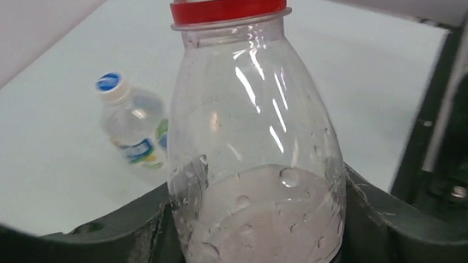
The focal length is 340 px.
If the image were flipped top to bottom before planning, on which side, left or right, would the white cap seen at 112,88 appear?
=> left
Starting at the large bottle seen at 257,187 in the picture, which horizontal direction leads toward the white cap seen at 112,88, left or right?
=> left
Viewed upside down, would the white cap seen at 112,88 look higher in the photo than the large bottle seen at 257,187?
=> no
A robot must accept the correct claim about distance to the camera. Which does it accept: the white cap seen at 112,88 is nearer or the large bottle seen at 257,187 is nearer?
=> the large bottle is nearer
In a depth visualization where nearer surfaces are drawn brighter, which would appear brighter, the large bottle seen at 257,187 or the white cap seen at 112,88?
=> the large bottle
